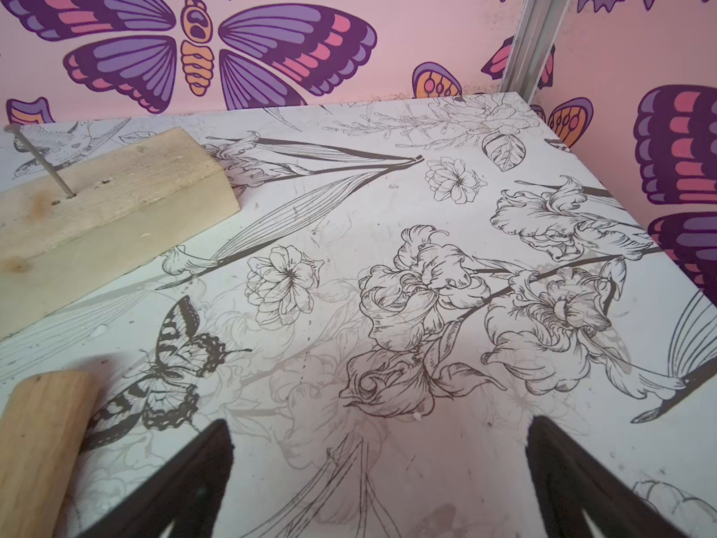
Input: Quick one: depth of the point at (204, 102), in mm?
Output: approximately 392 mm
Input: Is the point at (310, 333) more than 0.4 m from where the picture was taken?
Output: nope
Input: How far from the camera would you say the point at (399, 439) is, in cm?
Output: approximately 15.8 cm
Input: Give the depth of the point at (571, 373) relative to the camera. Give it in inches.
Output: approximately 6.8 in
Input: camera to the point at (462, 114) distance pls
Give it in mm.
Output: approximately 351 mm
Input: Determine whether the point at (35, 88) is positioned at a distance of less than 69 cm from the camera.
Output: yep
